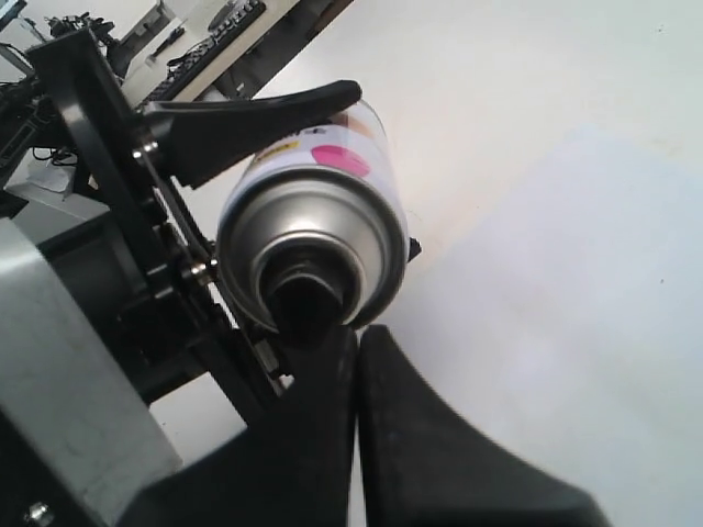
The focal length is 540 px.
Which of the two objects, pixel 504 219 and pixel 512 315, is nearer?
pixel 512 315

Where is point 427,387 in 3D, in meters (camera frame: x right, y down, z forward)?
(0.013, 0.024, 0.089)

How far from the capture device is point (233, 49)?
141.2 centimetres

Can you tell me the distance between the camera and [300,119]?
0.193 m

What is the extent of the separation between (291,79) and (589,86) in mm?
457

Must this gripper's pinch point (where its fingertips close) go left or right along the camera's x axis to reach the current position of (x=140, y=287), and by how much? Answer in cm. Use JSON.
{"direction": "left", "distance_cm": 7.0}

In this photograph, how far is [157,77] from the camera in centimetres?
175.3

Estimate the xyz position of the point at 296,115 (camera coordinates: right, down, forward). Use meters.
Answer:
(-0.019, -0.045, 0.192)

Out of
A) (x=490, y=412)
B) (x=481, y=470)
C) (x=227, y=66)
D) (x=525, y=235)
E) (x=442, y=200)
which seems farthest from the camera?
(x=227, y=66)

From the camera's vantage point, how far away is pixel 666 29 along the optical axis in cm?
34.0

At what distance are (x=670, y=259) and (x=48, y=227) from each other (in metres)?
2.207

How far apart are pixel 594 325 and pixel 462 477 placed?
0.218 m

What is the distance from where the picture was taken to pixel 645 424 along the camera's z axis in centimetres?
21.6

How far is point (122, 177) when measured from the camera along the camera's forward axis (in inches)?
6.90

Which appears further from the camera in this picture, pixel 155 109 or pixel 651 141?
pixel 651 141

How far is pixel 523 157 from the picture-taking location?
0.353 meters

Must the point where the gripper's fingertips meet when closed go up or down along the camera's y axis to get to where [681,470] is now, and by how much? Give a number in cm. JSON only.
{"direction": "down", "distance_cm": 5.0}

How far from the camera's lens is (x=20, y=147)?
1.791 m

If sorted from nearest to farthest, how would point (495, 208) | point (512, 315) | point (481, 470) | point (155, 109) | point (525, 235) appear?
1. point (481, 470)
2. point (155, 109)
3. point (512, 315)
4. point (525, 235)
5. point (495, 208)

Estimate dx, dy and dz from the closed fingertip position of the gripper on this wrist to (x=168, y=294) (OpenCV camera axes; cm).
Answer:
(-6.1, -1.6, 5.6)

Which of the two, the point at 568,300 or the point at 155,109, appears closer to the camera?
the point at 155,109

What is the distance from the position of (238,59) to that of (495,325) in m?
1.332

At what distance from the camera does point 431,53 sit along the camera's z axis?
1.712 ft

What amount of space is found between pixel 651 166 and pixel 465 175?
0.123 metres

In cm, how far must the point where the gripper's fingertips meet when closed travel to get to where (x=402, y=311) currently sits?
21.9

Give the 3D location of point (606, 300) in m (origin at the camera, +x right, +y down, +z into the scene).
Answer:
(0.120, 0.028, 0.256)

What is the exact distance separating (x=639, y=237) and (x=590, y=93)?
126 mm
